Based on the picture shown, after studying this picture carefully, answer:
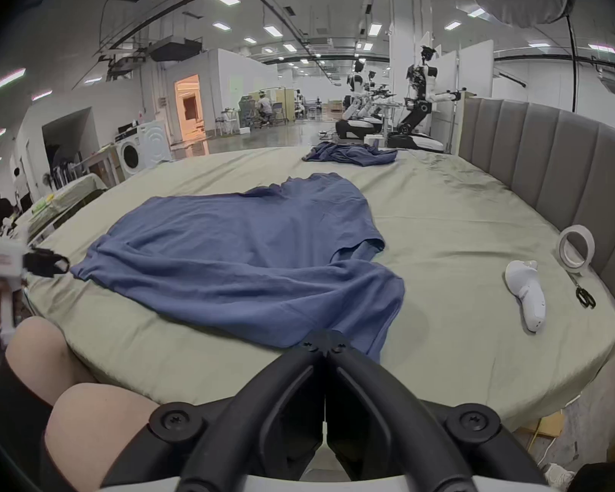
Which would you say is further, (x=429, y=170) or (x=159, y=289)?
(x=429, y=170)

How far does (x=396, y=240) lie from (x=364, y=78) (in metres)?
4.472

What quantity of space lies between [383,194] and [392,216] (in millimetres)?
112

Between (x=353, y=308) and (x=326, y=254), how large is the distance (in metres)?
0.129

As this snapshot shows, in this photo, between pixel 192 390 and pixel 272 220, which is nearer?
pixel 192 390

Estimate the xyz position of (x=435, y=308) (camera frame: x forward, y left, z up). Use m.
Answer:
(0.232, -0.158, -0.079)

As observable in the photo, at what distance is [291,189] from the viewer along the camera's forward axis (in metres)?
0.533

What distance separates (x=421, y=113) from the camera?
2010 mm

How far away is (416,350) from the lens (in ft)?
0.632

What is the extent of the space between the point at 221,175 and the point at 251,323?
2.112 ft

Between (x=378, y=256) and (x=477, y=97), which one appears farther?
(x=477, y=97)

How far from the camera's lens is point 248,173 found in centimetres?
71.0

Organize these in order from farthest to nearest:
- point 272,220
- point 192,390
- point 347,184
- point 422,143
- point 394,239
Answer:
point 422,143 → point 347,184 → point 272,220 → point 394,239 → point 192,390

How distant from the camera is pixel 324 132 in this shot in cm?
416.8

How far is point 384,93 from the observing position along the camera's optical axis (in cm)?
337.1

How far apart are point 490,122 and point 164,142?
3.600m

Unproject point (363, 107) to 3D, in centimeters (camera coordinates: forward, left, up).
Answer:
(359.8, -106.2, 274.8)

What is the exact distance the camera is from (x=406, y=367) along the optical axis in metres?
0.180

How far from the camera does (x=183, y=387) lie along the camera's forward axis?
0.174m

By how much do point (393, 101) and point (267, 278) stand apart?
4534 millimetres

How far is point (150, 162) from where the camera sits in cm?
232.3

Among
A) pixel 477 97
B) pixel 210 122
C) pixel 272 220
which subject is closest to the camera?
pixel 272 220

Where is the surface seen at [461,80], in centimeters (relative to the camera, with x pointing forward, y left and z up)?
(192.2, -213.6, 239.0)
